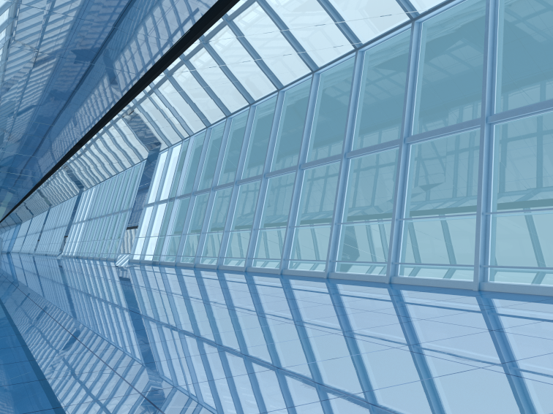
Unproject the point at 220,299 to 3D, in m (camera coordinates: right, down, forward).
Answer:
(-0.84, 1.30, 10.11)

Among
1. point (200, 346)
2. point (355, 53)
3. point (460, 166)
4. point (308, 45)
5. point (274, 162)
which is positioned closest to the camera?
point (200, 346)

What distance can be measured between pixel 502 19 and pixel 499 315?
50.2 metres

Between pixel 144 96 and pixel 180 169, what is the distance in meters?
30.3

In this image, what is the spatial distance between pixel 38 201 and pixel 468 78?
110 feet

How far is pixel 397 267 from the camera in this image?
417 inches

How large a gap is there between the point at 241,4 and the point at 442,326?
4.03 metres

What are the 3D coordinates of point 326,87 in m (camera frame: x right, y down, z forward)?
(3.45, -7.89, 42.03)

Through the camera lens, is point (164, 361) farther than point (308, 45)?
No

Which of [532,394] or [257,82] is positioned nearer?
[532,394]

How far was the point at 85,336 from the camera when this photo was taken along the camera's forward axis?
288 inches

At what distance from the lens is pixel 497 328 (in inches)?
233

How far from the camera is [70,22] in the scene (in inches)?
322

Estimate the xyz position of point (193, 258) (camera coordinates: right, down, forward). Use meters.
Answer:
(-4.66, 2.68, 37.08)

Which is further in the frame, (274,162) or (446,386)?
(274,162)

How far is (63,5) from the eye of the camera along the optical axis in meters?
7.59

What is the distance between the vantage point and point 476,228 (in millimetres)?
8900

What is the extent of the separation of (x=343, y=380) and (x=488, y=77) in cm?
620

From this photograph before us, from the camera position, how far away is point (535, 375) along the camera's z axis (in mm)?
4266

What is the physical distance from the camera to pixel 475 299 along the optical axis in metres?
7.96

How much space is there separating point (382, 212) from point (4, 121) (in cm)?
2948

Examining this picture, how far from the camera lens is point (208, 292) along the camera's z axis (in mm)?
11307

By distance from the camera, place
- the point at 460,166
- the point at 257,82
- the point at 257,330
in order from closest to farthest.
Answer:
the point at 257,330, the point at 257,82, the point at 460,166
